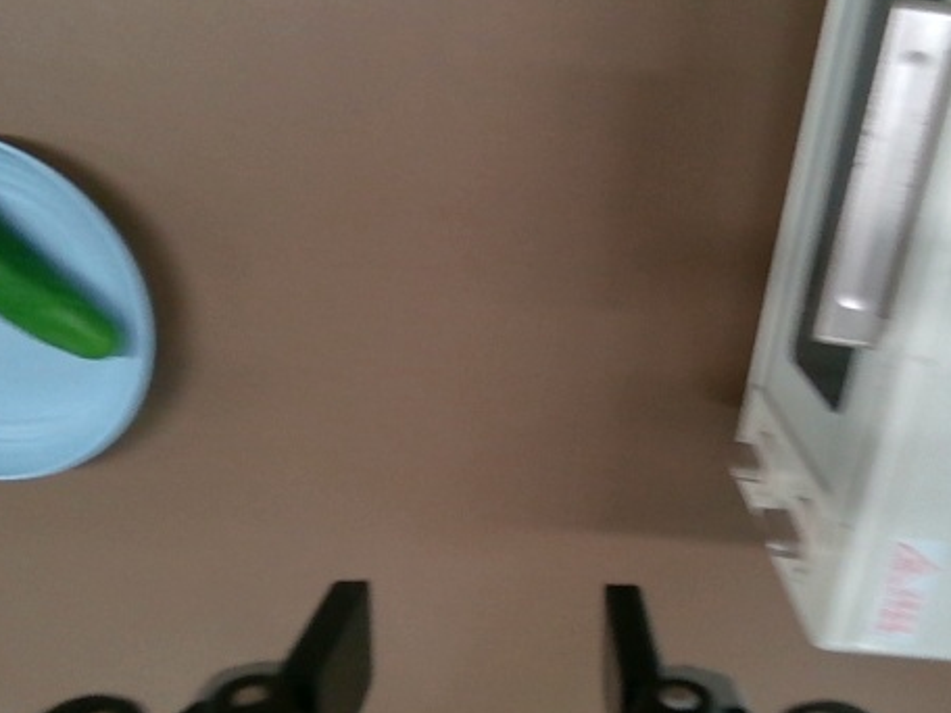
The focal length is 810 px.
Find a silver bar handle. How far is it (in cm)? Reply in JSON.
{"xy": [924, 32], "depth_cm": 28.9}
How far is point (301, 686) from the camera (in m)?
0.111
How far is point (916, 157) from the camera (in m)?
0.300
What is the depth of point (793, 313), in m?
0.457
